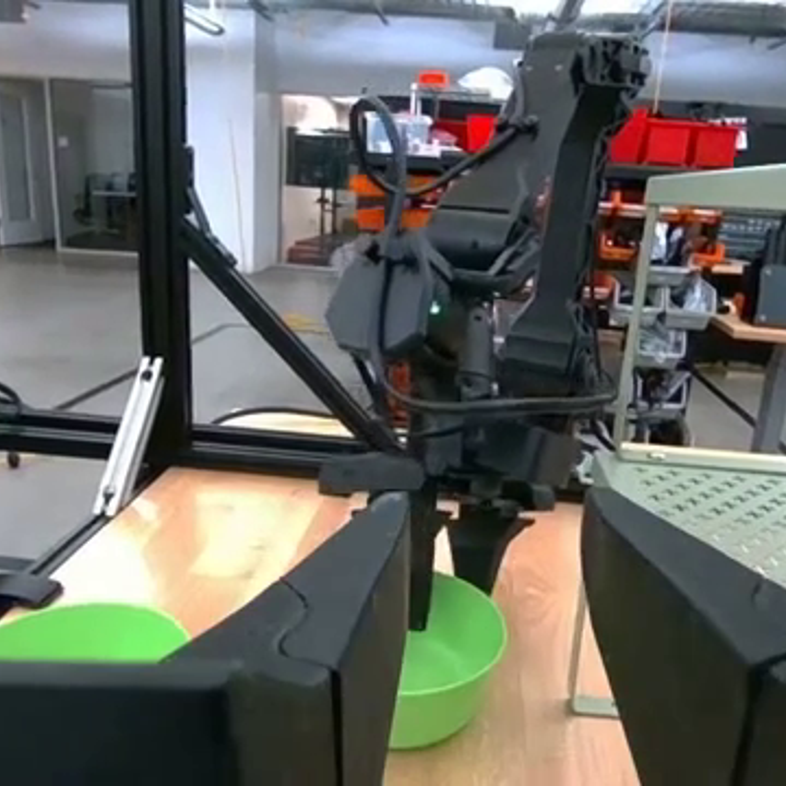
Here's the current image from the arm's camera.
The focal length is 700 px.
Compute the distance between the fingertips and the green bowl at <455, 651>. Roughly 33.7cm
